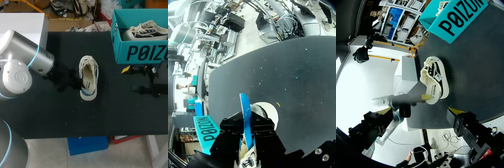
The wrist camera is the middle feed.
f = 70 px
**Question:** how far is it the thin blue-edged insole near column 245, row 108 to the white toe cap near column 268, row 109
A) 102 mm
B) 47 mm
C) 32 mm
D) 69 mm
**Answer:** D

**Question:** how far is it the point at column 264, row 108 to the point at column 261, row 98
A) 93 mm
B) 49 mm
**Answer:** B

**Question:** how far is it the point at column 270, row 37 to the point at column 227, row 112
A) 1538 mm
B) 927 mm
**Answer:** B

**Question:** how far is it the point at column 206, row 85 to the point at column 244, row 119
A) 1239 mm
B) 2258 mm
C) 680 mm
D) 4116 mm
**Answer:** A

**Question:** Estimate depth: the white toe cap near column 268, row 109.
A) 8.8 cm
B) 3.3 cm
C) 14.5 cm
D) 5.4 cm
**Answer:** C

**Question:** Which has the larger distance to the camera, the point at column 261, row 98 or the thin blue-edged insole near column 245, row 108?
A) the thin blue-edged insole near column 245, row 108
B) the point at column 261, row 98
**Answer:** B

